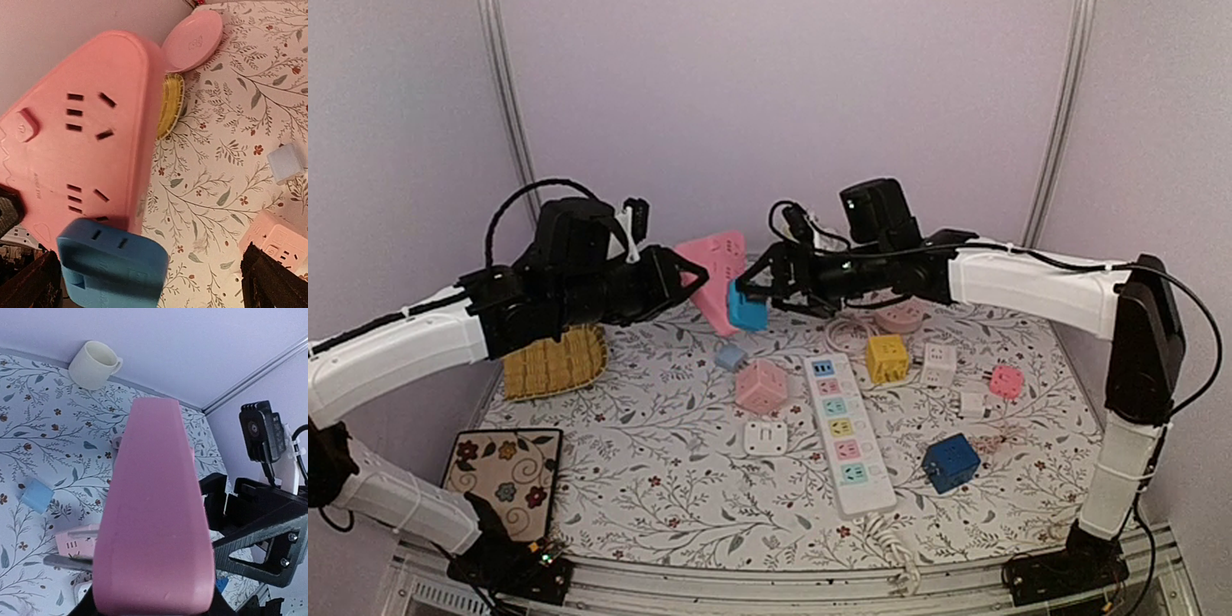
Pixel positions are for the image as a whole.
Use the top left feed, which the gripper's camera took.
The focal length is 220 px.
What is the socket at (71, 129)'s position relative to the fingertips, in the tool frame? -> 1.3 inches left, 2.3 inches up and 0.8 inches forward.
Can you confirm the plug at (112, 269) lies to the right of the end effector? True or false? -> False.
